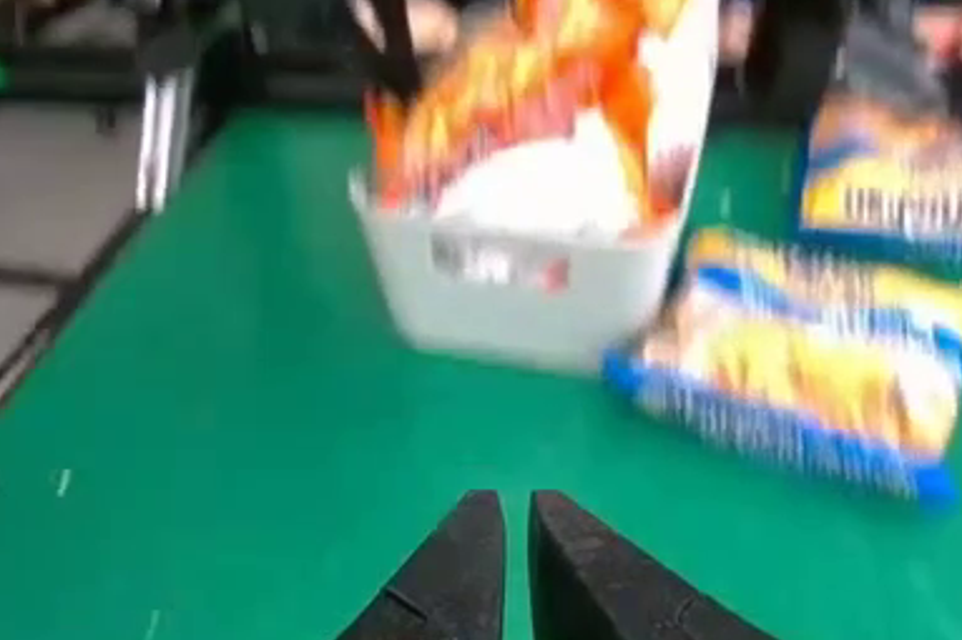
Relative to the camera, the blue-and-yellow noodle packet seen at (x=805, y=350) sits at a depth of 321 millimeters.
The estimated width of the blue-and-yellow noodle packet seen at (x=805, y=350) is 113 millimeters.
